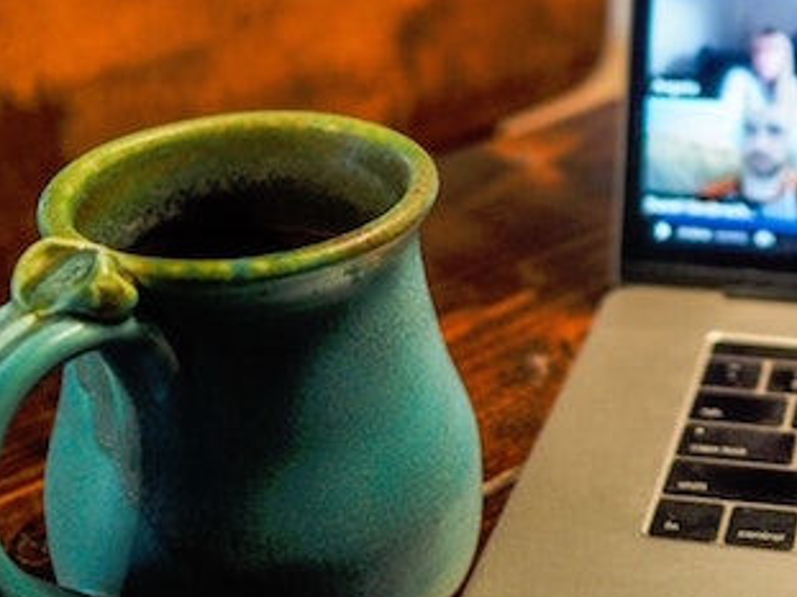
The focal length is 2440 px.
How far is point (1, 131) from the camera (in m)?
0.79
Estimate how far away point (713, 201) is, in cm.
66.6
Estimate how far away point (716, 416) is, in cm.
61.0
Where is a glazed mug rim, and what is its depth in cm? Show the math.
Location: (242, 142)
Opposite edges: (37, 208), (436, 172)
Span in pixels = √((436 - 37)² + (208 - 172)²) = 401 px
Real span ≈ 8.7 cm
Depth = focal length × real span / span in pixels = 2440 × 8.7 / 401 = 52.9 cm
